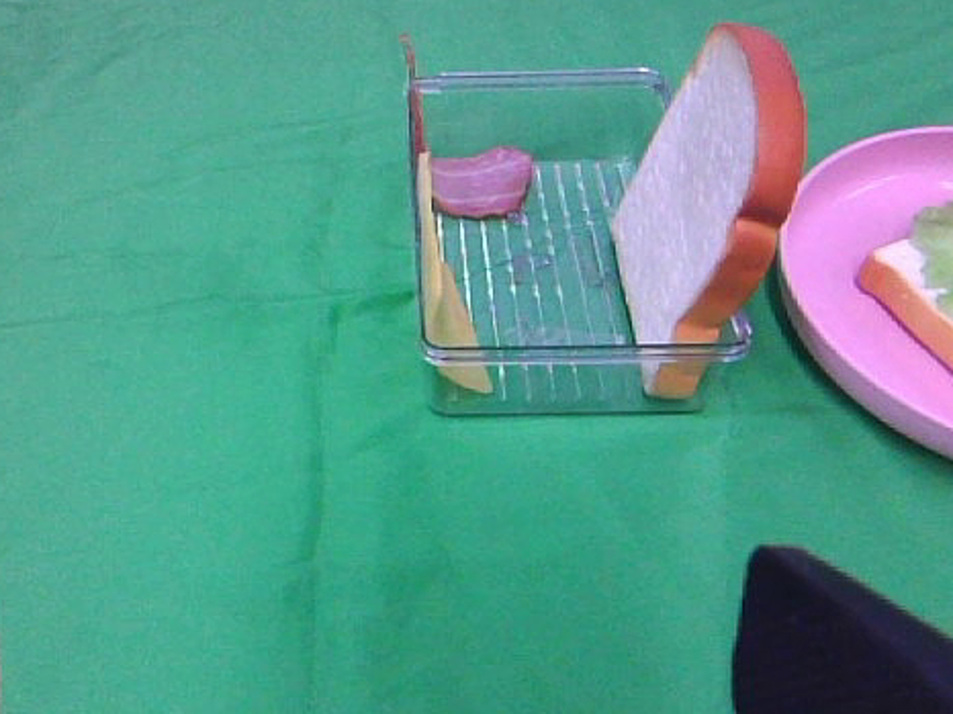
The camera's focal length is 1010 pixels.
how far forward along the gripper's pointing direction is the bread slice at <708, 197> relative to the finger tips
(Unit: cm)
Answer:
roughly 29.0 cm
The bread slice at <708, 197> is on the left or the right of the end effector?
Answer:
right
